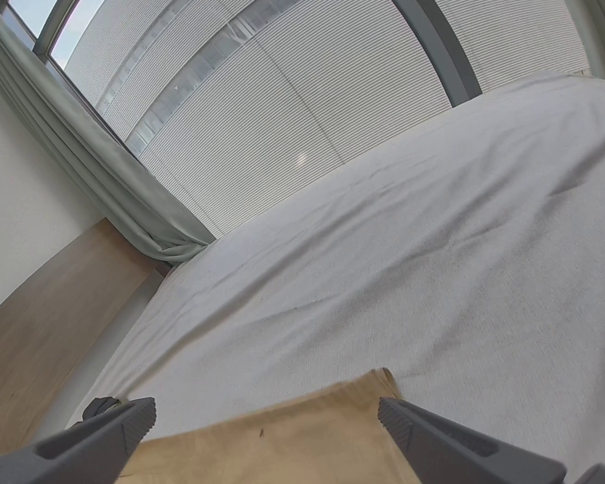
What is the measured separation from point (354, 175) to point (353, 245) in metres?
0.38

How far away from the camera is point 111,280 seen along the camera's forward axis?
35.23 inches

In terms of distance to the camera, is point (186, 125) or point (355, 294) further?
point (186, 125)

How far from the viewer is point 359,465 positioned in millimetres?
135

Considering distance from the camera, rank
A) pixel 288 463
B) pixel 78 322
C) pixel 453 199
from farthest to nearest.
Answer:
pixel 78 322
pixel 453 199
pixel 288 463

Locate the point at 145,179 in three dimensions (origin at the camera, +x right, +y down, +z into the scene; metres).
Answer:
(-0.729, -0.324, 0.992)

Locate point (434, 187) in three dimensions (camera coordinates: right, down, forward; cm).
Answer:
(23.9, -10.3, 41.7)

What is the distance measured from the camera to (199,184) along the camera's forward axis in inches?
43.53

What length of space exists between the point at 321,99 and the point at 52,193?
135.8 centimetres

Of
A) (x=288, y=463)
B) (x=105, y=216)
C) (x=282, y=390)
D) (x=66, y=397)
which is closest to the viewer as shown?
(x=288, y=463)

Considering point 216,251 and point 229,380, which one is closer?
point 229,380

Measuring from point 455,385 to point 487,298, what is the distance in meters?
0.09

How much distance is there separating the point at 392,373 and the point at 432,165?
0.45 metres

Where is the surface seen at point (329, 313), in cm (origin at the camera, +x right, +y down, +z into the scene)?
(3.7, 9.2, 30.6)

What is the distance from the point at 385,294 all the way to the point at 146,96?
4.156 feet

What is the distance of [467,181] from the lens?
371 millimetres

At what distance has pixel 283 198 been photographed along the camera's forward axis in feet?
3.68

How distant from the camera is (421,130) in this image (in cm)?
74.5

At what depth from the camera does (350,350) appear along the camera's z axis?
242mm

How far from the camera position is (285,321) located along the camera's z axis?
34.2 centimetres

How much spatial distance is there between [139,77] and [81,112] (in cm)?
33.1

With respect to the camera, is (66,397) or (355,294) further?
(66,397)

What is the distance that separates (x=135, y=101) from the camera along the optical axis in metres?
0.91
